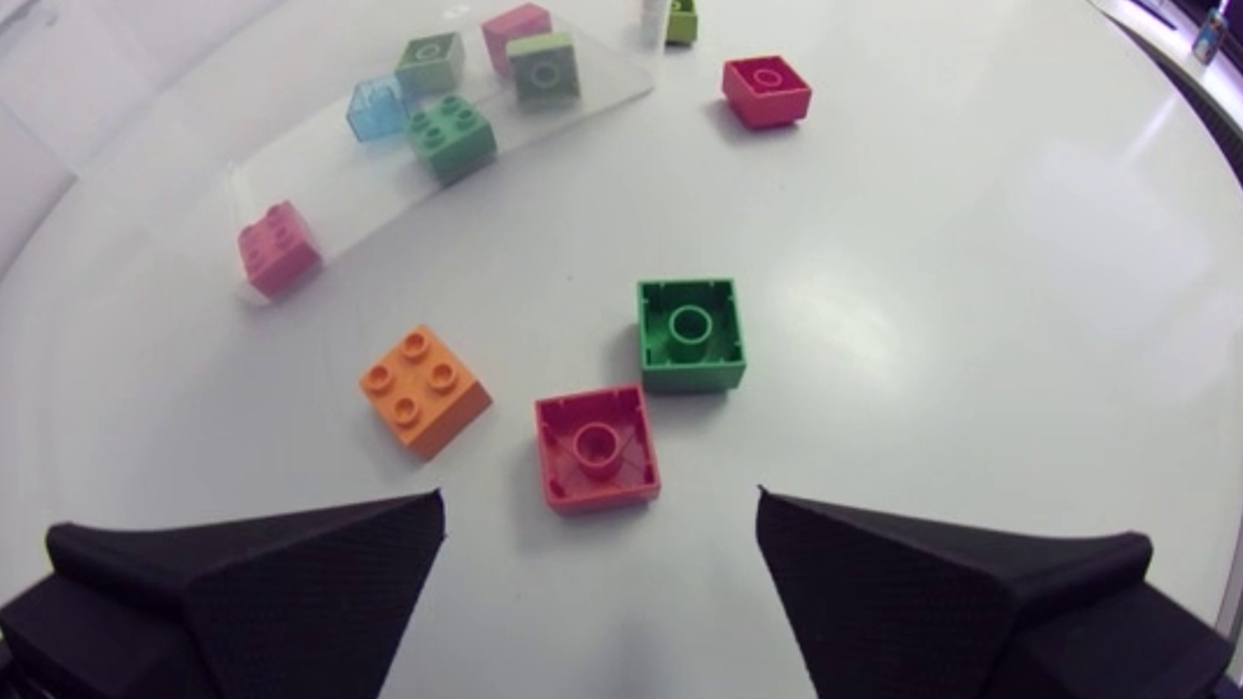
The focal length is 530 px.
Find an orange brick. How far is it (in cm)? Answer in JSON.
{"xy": [427, 392], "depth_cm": 16.2}
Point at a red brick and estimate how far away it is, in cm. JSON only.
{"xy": [600, 446], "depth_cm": 15.5}
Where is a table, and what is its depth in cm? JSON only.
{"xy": [994, 269], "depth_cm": 18.6}
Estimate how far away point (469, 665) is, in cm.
14.3
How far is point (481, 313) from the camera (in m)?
0.194
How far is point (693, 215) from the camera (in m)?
0.205
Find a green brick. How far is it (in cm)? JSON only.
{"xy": [691, 336], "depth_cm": 17.3}
